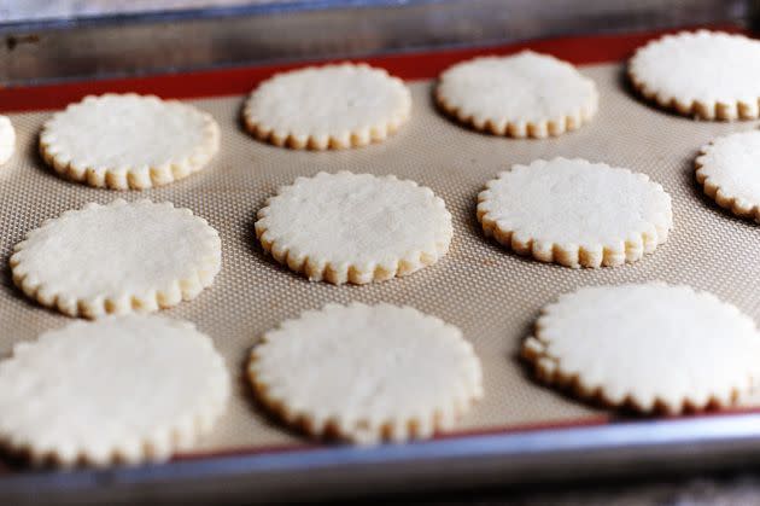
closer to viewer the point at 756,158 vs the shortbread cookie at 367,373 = shortbread cookie at 367,373
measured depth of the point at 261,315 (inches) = 17.6
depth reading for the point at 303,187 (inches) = 19.6
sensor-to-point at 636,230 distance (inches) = 18.6
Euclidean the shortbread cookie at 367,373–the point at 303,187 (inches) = 4.2
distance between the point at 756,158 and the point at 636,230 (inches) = 2.7
